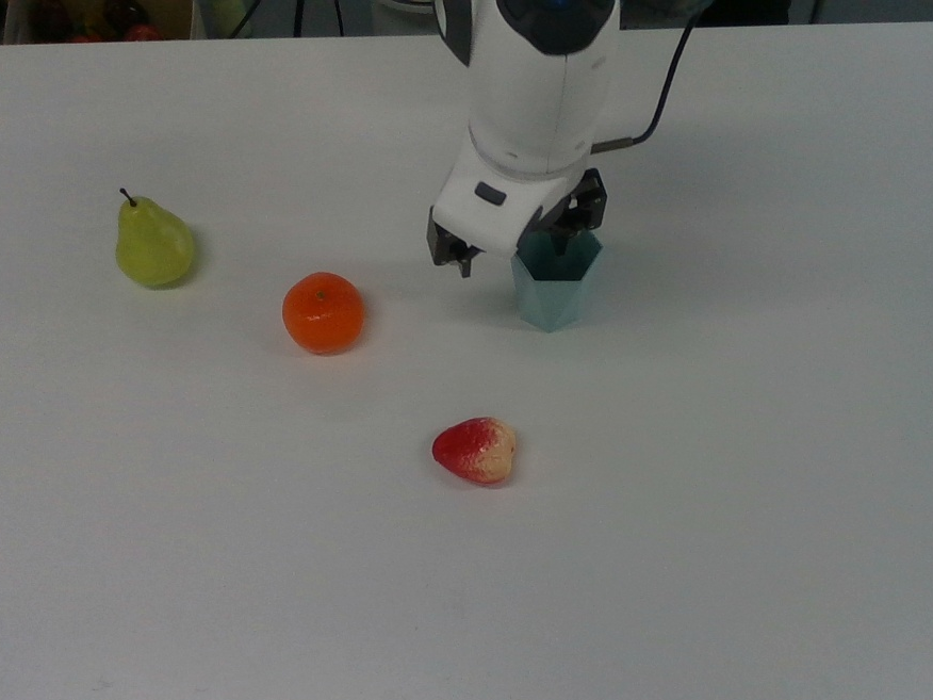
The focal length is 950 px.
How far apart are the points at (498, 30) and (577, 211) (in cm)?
30.0
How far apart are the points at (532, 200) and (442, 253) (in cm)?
15.6
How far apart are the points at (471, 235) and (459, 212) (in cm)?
1.8
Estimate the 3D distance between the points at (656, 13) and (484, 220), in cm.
17.6
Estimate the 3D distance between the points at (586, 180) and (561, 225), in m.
0.043
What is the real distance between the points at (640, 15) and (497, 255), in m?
0.182
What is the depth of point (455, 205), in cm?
64.3
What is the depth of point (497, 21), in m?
0.521
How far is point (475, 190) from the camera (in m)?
0.642
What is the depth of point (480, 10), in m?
0.536
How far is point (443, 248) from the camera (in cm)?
77.0
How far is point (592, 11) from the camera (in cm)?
52.1
